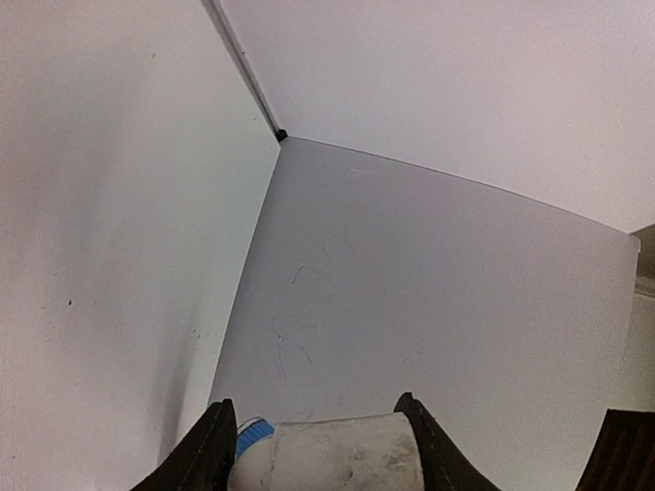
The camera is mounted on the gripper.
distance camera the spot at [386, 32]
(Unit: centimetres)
roughly 38.3 centimetres
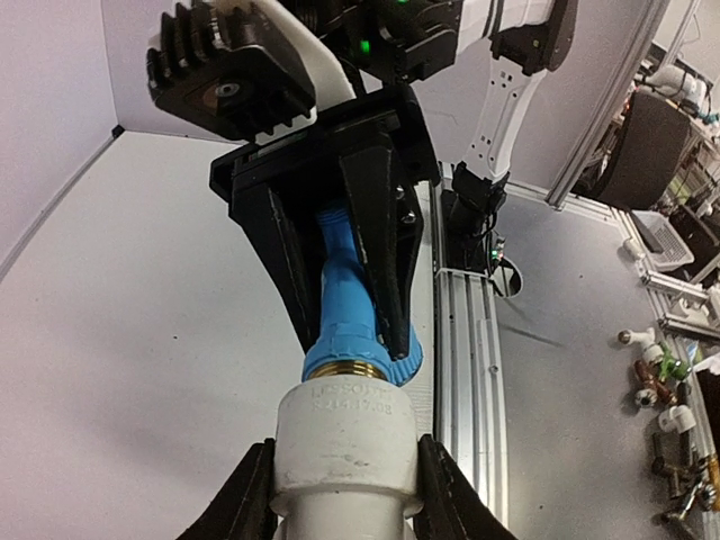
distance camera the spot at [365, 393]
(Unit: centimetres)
roughly 8.6 centimetres
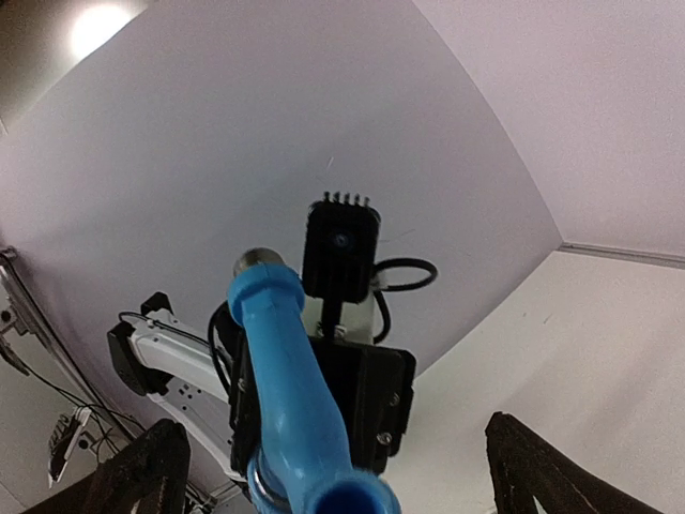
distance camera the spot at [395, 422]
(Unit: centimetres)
roughly 17.8 centimetres
